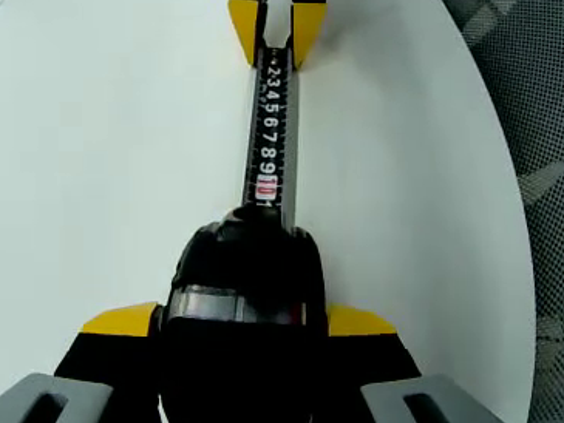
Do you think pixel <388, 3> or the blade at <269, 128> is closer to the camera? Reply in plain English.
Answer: Comparing how far pixel <388, 3> and the blade at <269, 128> are from the camera, the nearer is the blade at <269, 128>.
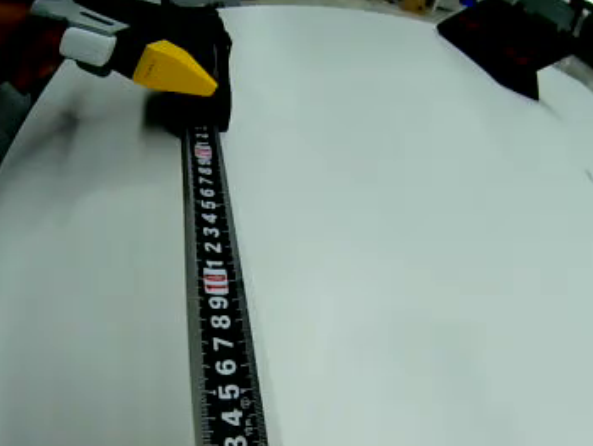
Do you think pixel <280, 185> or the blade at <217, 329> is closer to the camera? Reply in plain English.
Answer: Comparing how far pixel <280, 185> and the blade at <217, 329> are from the camera, the nearer is the blade at <217, 329>.
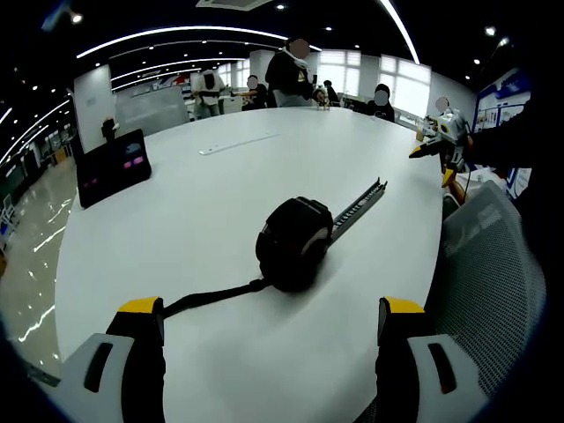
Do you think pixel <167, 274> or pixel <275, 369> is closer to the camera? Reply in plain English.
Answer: Comparing how far pixel <167, 274> and pixel <275, 369> are from the camera, the nearer is pixel <275, 369>.
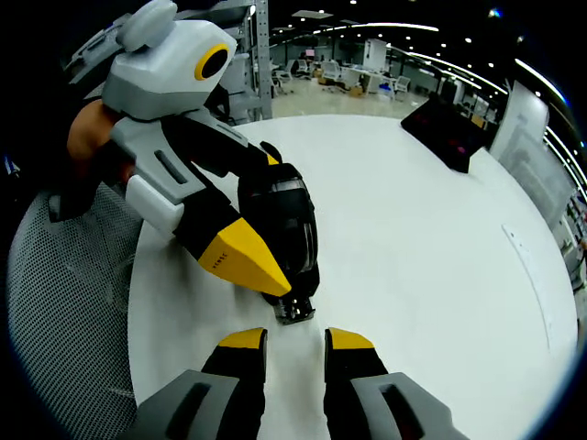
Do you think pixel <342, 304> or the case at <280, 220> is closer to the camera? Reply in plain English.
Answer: Comparing how far pixel <342, 304> and the case at <280, 220> are from the camera, the nearer is the case at <280, 220>.
